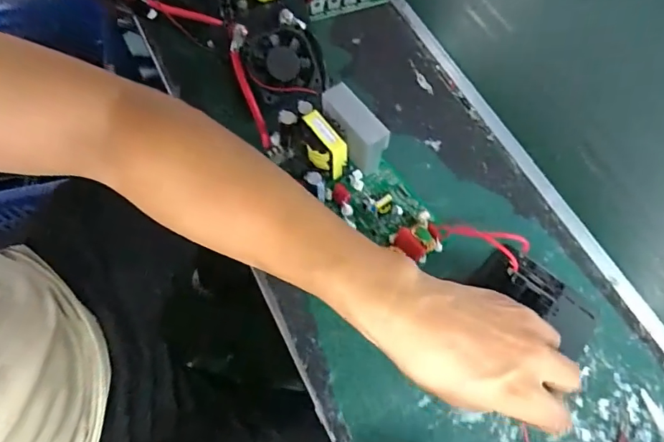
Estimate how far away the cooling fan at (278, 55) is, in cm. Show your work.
Opposite edges: (278, 3), (278, 107)
Real size ≈ 9.9 cm
Size in pixels = 107 - 3 = 104 px
Focal length ≈ 470 px
Depth = focal length · real size / size in pixels = 470 · 9.9 / 104 = 44.7 cm
